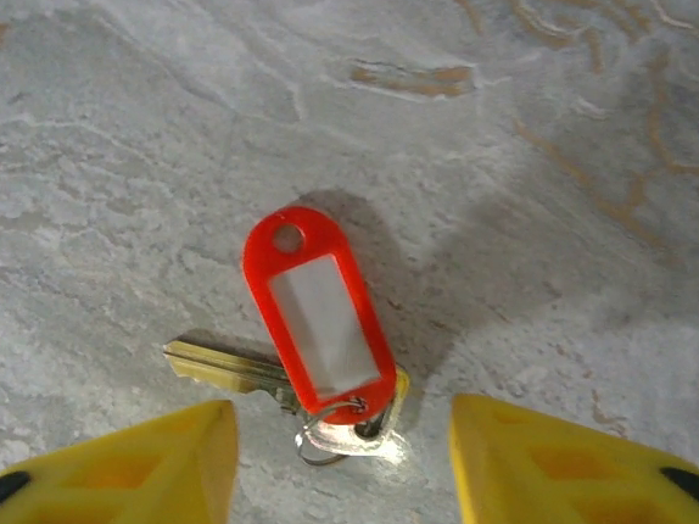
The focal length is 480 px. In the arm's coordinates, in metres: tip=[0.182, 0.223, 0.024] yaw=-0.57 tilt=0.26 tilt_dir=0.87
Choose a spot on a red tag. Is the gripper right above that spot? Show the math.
Red tag: pixel (317, 319)
Where the gripper would land: (342, 399)
Offset right in the picture ≈ -0.005 m
Offset up in the picture ≈ 0.017 m
Picture right, in the arm's axes = (cos(yaw), sin(yaw)) = (cos(-0.57), sin(-0.57)) = (0.842, -0.540)
Picture up, in the arm's axes = (-sin(yaw), cos(yaw)) = (0.540, 0.842)
Move = offset right × picture right + offset up × picture up = -0.005 × (0.842, -0.540) + 0.017 × (0.540, 0.842) = (0.005, 0.017) m
New position = tip + move = (0.182, 0.223) + (0.005, 0.017) = (0.187, 0.240) m
Length of the move = √(0.005² + 0.017²) = 0.018 m
Lined up (within 0.02 m)? 0.018 < 0.02, so yes
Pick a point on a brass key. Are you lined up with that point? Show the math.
Brass key: pixel (222, 366)
Where the gripper would land: (342, 399)
Offset right in the picture ≈ -0.026 m
Offset up in the picture ≈ 0.007 m
Picture right, in the arm's axes = (cos(yaw), sin(yaw)) = (cos(-0.57), sin(-0.57)) = (0.842, -0.540)
Picture up, in the arm's axes = (-sin(yaw), cos(yaw)) = (0.540, 0.842)
Move = offset right × picture right + offset up × picture up = -0.026 × (0.842, -0.540) + 0.007 × (0.540, 0.842) = (-0.018, 0.020) m
New position = tip + move = (0.182, 0.223) + (-0.018, 0.020) = (0.164, 0.243) m
Length of the move = √((-0.018)² + 0.020²) = 0.027 m
Lined up (within 0.02 m)? 0.027 ≥ 0.02, so no
